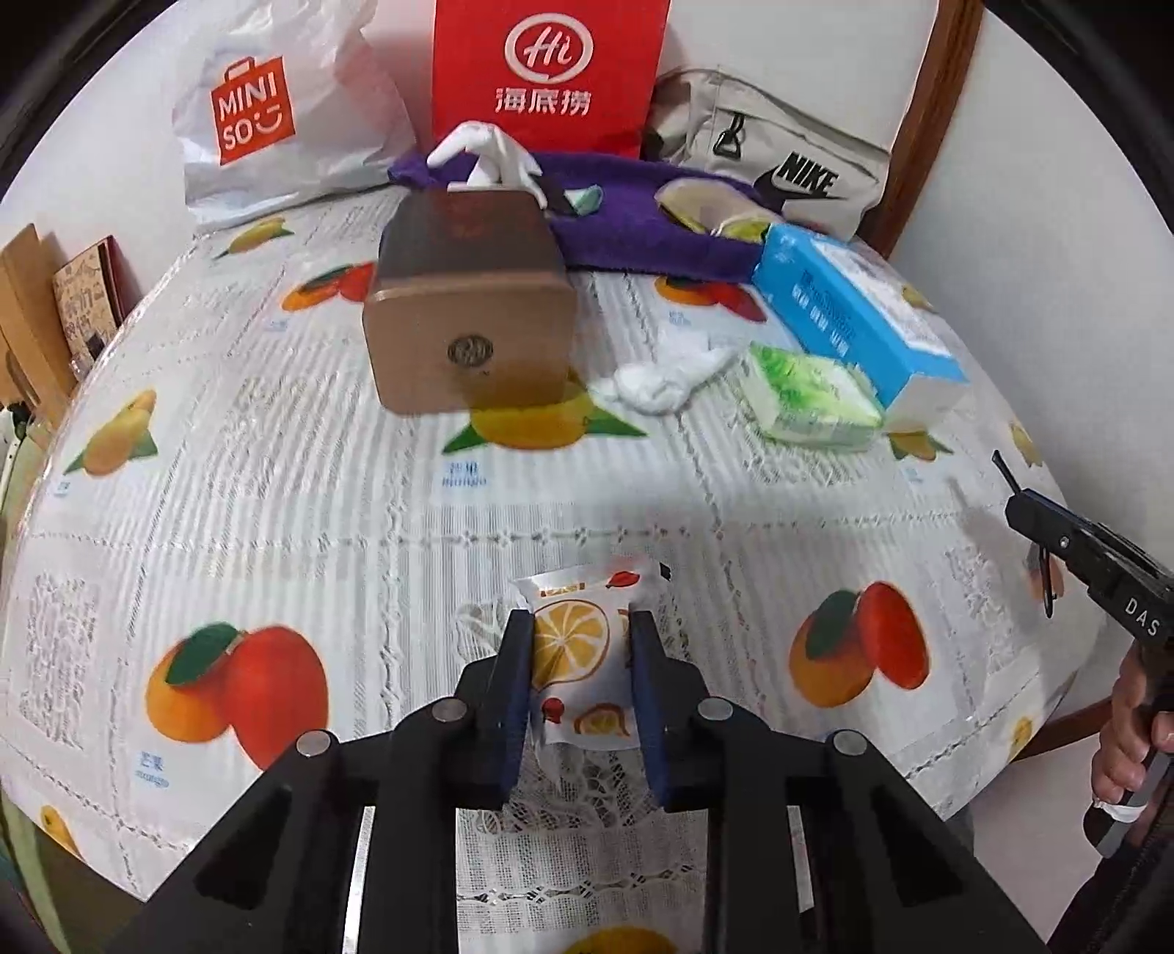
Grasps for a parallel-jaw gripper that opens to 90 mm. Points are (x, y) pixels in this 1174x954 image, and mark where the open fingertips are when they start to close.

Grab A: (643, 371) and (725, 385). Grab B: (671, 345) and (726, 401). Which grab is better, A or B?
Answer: B

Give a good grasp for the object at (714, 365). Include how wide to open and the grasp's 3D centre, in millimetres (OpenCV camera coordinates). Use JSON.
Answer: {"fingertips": [[657, 352], [716, 407]], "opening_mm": 44, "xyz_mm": [53, -66, 215]}

